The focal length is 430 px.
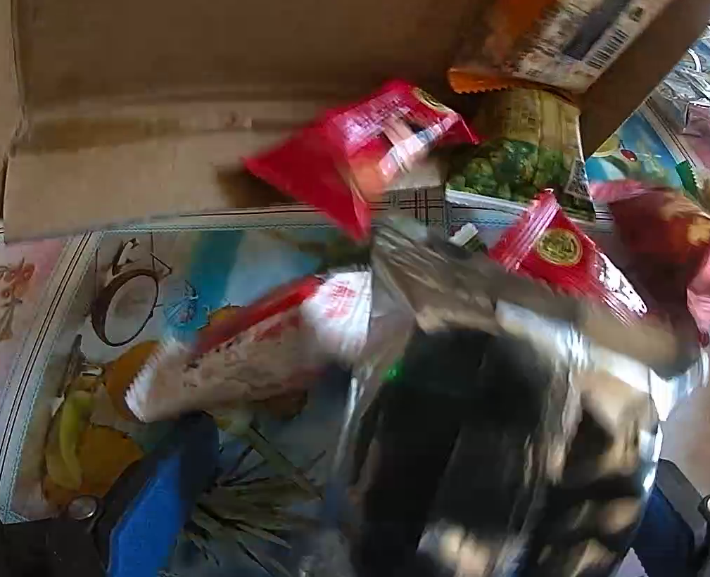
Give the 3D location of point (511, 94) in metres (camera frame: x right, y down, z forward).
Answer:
(0.050, -0.064, 0.125)

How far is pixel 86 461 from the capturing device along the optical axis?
11.3 centimetres

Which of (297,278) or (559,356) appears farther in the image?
(297,278)

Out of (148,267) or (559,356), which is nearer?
(559,356)

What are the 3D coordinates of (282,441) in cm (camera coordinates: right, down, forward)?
(-2.1, 4.2, 11.4)

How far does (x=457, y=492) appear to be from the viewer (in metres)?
0.062

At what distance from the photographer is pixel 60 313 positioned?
0.489ft

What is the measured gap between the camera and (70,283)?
0.158m

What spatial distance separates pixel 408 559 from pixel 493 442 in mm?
25

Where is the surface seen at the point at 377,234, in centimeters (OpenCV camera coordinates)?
(0.5, -1.2, 9.3)

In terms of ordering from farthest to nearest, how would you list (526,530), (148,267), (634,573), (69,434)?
(148,267)
(69,434)
(634,573)
(526,530)

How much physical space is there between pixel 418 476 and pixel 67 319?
0.152m

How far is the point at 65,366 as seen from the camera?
134mm

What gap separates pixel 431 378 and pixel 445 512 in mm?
22

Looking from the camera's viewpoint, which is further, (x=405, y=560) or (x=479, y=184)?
(x=479, y=184)

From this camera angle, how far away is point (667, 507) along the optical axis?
59mm

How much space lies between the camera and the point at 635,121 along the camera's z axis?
197mm

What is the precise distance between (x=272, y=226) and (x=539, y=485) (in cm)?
13.3

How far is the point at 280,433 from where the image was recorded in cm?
11.6

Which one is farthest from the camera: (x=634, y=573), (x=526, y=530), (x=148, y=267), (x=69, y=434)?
(x=148, y=267)

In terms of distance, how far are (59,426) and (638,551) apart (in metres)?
0.173

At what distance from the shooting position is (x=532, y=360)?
0.063 m

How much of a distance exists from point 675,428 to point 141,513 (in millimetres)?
144
